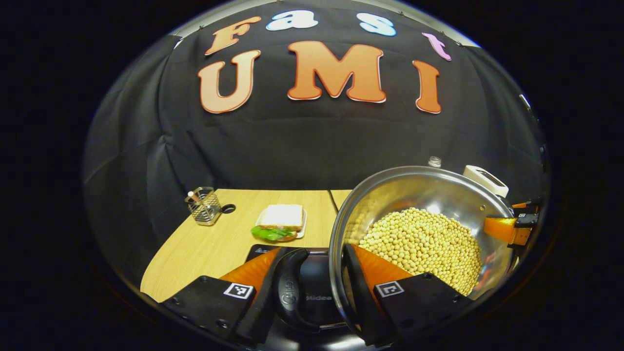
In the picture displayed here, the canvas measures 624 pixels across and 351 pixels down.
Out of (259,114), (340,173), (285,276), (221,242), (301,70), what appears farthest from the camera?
(340,173)

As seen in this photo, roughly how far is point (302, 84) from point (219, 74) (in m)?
0.372

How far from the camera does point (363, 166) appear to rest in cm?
62.3

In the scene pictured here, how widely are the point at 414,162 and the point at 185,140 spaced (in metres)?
1.094

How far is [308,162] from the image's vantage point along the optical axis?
62.6 centimetres

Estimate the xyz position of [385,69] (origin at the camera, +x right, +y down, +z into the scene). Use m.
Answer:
(0.273, -0.451, 0.394)

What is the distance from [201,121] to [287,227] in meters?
0.631

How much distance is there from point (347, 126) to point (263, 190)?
0.434 metres

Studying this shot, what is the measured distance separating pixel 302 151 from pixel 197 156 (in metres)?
0.538

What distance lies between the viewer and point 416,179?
19.2 centimetres

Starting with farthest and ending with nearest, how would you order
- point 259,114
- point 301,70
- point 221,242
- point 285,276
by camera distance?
point 259,114
point 301,70
point 221,242
point 285,276

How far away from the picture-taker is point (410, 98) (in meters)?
0.445

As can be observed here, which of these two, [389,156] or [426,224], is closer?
[426,224]

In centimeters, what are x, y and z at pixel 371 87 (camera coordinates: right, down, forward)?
(21.6, -36.8, 44.5)

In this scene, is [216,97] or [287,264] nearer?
[287,264]

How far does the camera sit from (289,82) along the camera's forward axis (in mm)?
460

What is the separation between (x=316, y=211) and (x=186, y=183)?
2.247 feet

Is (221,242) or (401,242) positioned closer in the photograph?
(401,242)

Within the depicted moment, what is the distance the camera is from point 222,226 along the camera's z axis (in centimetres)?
39.4

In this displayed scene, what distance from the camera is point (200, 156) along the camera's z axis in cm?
62.9

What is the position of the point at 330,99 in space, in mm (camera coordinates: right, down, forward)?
(66, -317, 491)

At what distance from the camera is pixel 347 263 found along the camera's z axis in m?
0.106
